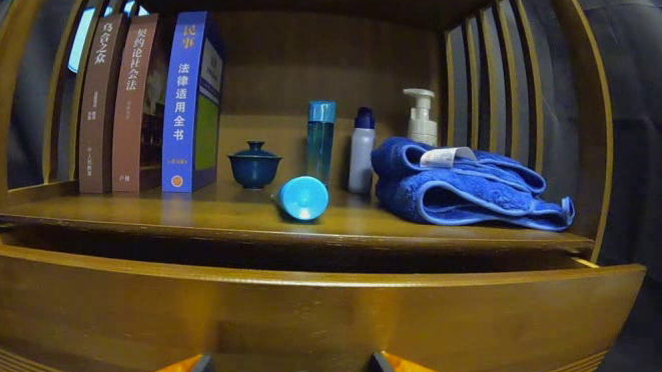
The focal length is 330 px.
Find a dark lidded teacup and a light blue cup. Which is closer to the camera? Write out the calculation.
Dark lidded teacup: pixel (254, 165), depth ≈ 41.0 cm
Light blue cup: pixel (302, 198), depth ≈ 22.3 cm
Depths: 22.3 < 41.0
Answer: light blue cup
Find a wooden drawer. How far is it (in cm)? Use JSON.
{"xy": [284, 312], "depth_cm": 13.5}
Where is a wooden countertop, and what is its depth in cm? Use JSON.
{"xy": [143, 219], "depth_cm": 20.7}
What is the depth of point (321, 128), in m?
0.420
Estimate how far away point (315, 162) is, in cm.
44.6
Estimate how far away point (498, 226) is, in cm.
24.4
